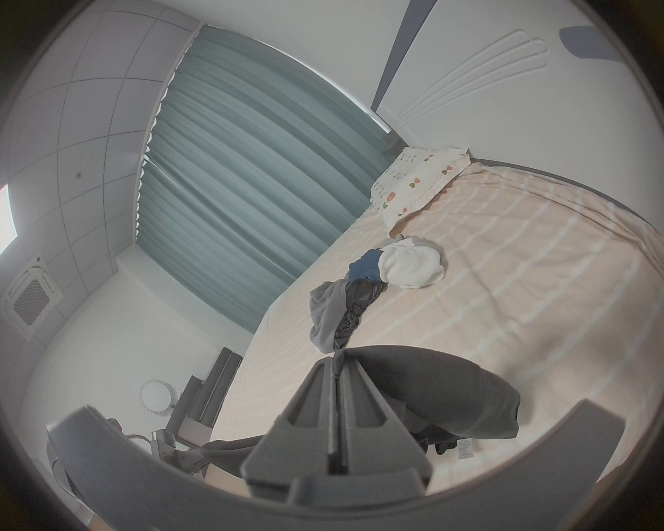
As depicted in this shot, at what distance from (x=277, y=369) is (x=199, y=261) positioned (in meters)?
2.178

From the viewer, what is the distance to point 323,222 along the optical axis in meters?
1.672

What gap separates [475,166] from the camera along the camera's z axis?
0.436 metres

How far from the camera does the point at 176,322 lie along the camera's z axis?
88.18 inches

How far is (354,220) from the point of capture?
162.6 centimetres

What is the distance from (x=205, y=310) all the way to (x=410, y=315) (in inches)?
126.28

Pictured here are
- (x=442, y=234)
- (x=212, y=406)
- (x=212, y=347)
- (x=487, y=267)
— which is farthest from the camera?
(x=212, y=347)

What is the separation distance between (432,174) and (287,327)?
105.0cm

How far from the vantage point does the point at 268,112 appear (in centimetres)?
116.8

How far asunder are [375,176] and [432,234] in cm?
113.8

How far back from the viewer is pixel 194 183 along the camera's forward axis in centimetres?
154.0

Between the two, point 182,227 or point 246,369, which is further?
point 182,227

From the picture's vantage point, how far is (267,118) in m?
1.196

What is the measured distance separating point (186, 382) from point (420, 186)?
11.340ft

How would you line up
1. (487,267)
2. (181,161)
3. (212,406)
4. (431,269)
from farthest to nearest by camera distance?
(212,406) → (181,161) → (431,269) → (487,267)

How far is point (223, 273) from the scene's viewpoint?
7.220 ft

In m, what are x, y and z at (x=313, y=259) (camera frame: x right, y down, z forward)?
(-0.194, -0.072, 1.913)

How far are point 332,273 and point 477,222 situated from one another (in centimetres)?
72.8

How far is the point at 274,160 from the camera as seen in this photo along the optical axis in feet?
4.581

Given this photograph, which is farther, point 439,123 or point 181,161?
point 181,161

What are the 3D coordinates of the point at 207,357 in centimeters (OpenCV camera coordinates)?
(-197.3, 145.8, 231.7)

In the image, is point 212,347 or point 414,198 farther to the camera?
point 212,347

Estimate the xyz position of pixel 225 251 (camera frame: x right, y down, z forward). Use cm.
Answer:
(-129.3, -17.6, 199.8)
